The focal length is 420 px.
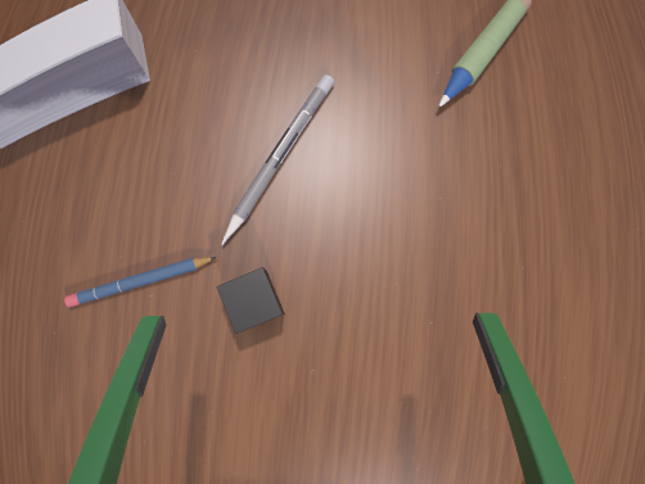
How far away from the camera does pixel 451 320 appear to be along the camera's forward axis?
9.18 inches

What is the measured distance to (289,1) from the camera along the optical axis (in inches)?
10.35

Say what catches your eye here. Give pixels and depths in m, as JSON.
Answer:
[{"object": "block", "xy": [249, 299], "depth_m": 0.205}, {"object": "pen", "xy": [278, 154], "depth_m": 0.235}]

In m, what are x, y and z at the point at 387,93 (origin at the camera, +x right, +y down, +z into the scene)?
(0.041, -0.094, 0.254)

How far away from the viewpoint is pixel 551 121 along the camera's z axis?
0.846 feet

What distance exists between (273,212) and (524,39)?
0.228 metres

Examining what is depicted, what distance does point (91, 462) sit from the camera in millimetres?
84

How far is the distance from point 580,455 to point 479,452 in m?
0.080

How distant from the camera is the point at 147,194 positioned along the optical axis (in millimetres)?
237

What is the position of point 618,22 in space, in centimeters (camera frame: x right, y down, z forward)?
(26.7, -20.0, 28.1)

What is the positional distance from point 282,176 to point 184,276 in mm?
80

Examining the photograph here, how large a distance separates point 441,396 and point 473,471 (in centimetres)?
5.6

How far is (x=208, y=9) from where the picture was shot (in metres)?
0.260

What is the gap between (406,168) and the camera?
0.246 metres

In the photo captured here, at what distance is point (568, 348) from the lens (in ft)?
0.766
